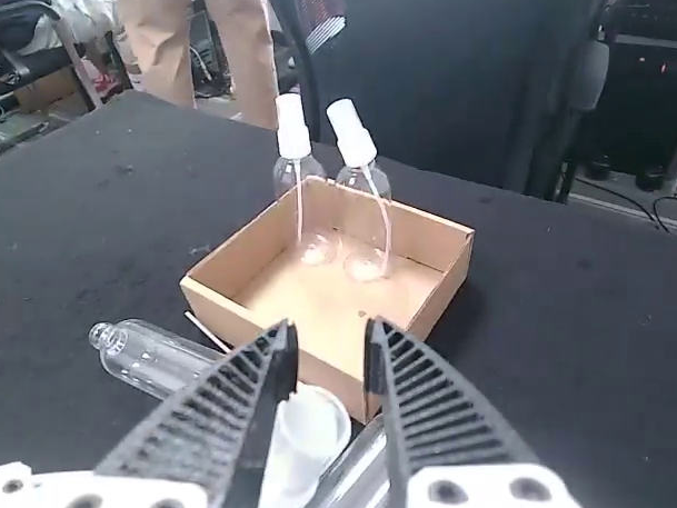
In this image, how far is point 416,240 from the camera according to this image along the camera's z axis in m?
0.365

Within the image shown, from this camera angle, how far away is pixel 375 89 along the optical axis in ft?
2.350

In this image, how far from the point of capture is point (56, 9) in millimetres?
1613

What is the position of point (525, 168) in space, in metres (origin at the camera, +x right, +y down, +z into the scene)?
(0.266, -0.122, 0.722)

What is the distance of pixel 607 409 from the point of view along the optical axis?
0.970 feet

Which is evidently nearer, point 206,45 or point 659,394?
point 659,394

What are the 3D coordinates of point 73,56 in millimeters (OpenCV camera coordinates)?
(-891, -667, 1692)

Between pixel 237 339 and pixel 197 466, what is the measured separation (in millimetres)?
254

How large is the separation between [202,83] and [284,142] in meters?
1.983

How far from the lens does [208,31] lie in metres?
2.130

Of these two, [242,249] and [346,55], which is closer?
[242,249]

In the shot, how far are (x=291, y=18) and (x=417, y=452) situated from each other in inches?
30.98

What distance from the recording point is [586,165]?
1392 millimetres

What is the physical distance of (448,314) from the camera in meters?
0.349

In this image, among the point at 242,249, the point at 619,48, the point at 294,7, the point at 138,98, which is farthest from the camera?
the point at 619,48

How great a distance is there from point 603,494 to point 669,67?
1243 mm

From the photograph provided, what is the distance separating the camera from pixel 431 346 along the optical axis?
333 millimetres

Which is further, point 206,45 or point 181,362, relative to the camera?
point 206,45

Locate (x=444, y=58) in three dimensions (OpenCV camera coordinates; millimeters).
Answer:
(134, -248, 639)

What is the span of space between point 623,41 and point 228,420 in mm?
1433

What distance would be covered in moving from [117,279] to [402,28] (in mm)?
462

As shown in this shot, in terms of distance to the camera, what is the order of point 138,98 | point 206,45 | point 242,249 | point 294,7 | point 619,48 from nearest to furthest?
point 242,249 < point 138,98 < point 294,7 < point 619,48 < point 206,45

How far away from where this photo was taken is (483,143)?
704 mm
